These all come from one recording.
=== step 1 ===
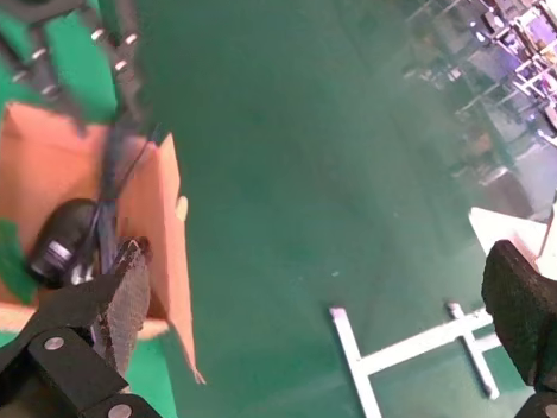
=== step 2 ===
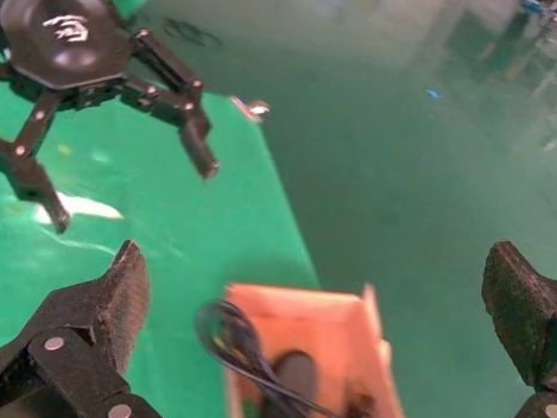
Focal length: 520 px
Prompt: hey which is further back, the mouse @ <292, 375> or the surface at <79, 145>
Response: The surface at <79, 145>.

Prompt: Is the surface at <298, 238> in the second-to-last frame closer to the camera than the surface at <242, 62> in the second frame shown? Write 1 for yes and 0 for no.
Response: 1

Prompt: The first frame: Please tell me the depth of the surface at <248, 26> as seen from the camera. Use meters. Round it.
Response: About 2.5 metres.

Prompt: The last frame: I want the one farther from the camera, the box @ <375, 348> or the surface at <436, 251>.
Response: The surface at <436, 251>.

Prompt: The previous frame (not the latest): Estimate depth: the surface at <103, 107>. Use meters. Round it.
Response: About 0.7 metres.

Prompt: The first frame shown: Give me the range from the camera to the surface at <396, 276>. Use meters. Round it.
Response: About 2.3 metres.

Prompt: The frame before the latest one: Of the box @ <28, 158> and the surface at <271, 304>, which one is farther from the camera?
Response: The surface at <271, 304>.

